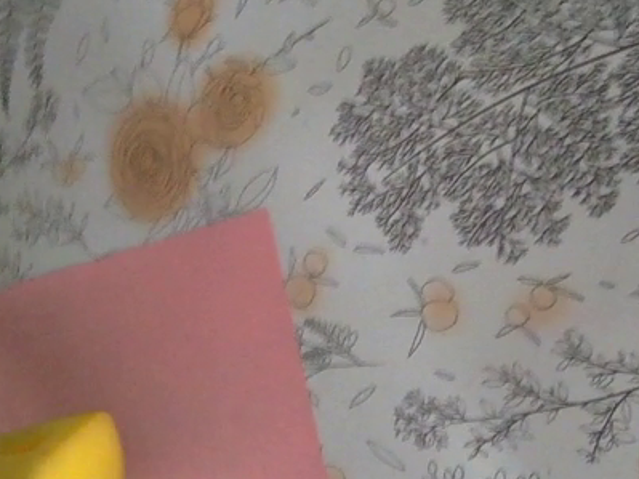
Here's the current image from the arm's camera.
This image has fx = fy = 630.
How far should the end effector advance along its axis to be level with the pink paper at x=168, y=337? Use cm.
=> ~11.6 cm
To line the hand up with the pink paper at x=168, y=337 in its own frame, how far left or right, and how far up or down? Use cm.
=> 7.5 cm left; 6.9 cm down
